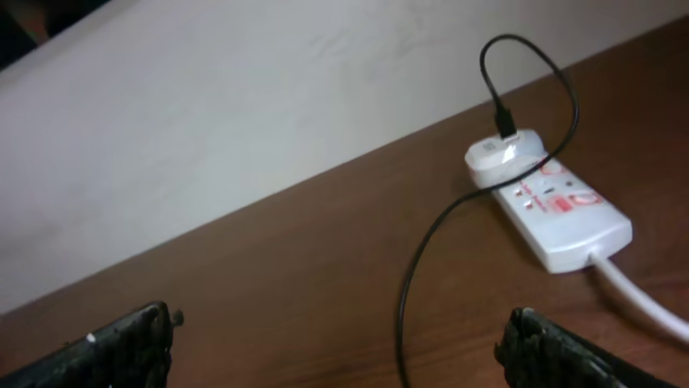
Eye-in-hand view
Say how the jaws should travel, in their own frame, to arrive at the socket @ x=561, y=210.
Right by 7.1 inches, then down by 2.4 inches, then forward by 7.2 inches.
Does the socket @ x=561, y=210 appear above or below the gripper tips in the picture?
Above.
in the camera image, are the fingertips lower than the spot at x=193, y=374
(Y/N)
N.
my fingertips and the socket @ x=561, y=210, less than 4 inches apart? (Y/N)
N.
